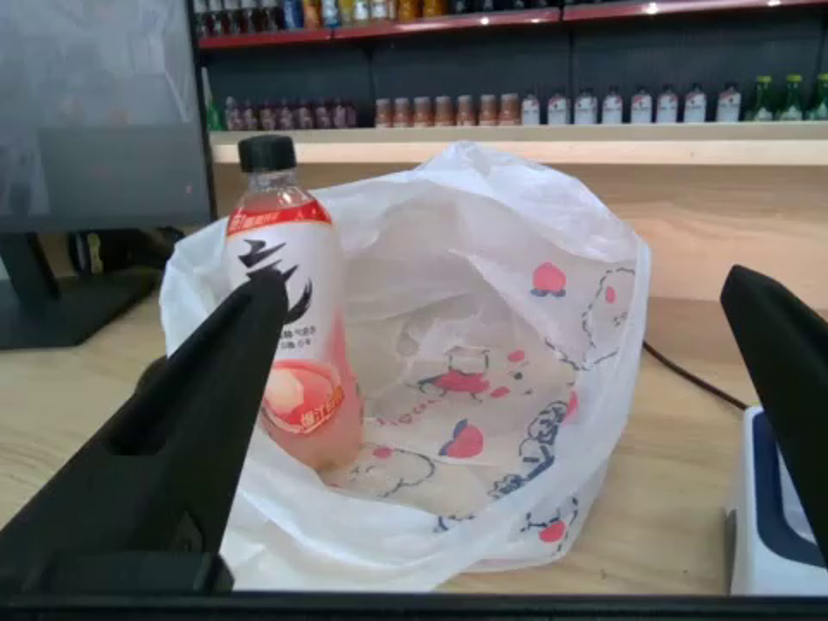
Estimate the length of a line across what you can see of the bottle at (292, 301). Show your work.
True size ≈ 20.1 cm
Edge pixels: (259, 136), (326, 470)
Size in pixels = √((326 - 259)² + (470 - 136)²) = 341 px
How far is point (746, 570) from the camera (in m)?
0.23
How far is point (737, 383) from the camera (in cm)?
43.7
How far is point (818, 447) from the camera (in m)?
0.09
